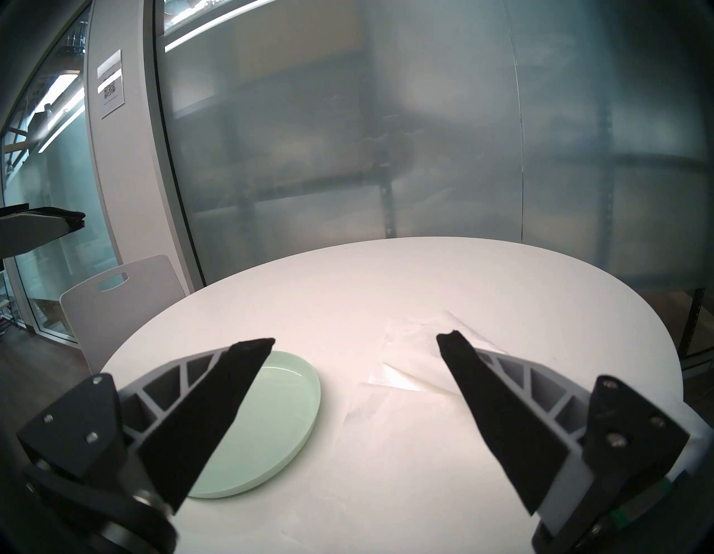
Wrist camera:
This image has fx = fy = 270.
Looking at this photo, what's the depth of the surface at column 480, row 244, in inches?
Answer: It's 29.9 inches away.
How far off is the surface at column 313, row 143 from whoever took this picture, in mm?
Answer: 973 millimetres or so.
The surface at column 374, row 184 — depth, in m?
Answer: Around 0.968 metres.
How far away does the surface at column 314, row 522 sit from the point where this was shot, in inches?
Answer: 6.6 inches, roughly.
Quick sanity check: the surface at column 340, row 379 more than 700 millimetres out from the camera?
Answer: No
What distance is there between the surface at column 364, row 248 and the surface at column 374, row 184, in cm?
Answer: 25.6 centimetres or so.
